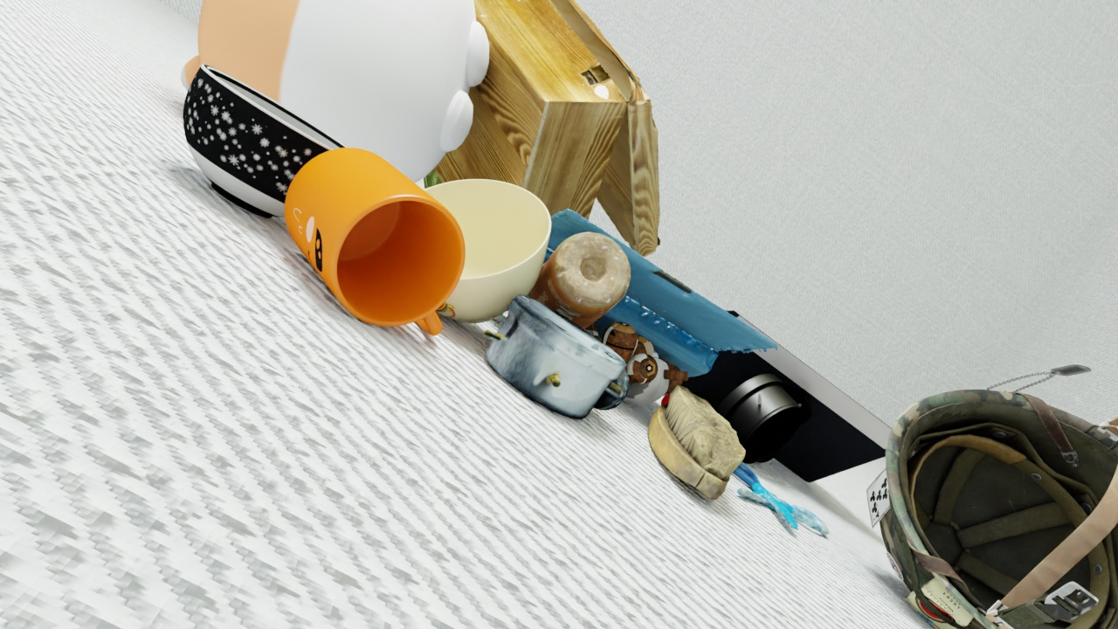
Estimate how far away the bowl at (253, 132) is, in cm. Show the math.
Endpoints: (202, 64), (333, 149)
Physical size ≈ 10.4 cm
Size in pixels = √((333 − 202)² + (149 − 64)²) = 156 px
Focal length ≈ 800 px
Distance from the camera = focal length × physical size ÷ size in pixels = 800 × 10.4 ÷ 156 = 53.3 cm
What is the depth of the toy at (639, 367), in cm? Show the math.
Endpoints: (603, 333), (671, 392)
Physical size ≈ 7.9 cm
Size in pixels = √((671 − 603)² + (392 − 333)²) = 90 px
Distance from the camera = focal length × physical size ÷ size in pixels = 800 × 7.9 ÷ 90 = 70.2 cm
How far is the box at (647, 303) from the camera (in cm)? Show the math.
Endpoints: (557, 211), (769, 349)
Physical size ≈ 22.2 cm
Size in pixels = √((769 − 557)² + (349 − 211)²) = 253 px
Distance from the camera = focal length × physical size ÷ size in pixels = 800 × 22.2 ÷ 253 = 70.2 cm
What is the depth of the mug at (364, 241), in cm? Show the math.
Endpoints: (294, 177), (447, 299)
Physical size ≈ 11.8 cm
Size in pixels = √((447 − 294)² + (299 − 177)²) = 196 px
Distance from the camera = focal length × physical size ÷ size in pixels = 800 × 11.8 ÷ 196 = 48.2 cm
